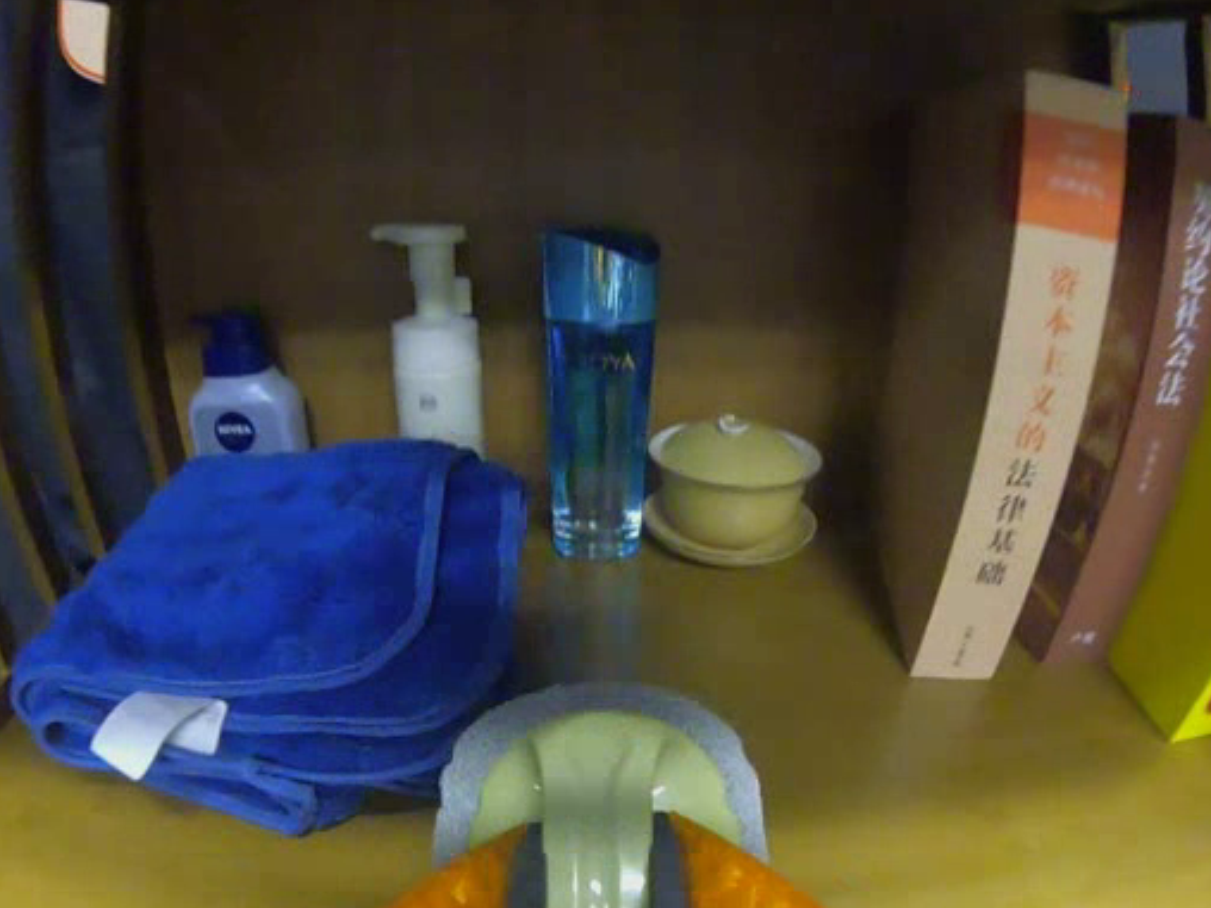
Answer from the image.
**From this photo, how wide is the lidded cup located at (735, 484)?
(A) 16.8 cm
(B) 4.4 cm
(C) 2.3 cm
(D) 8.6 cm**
D

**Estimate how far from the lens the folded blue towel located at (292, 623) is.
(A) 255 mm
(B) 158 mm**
A

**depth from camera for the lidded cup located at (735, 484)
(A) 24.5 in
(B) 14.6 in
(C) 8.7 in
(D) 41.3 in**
B

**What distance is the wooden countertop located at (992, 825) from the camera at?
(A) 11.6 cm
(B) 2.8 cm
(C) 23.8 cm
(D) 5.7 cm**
C

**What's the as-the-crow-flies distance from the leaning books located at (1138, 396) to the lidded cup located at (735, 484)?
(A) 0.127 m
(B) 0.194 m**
B

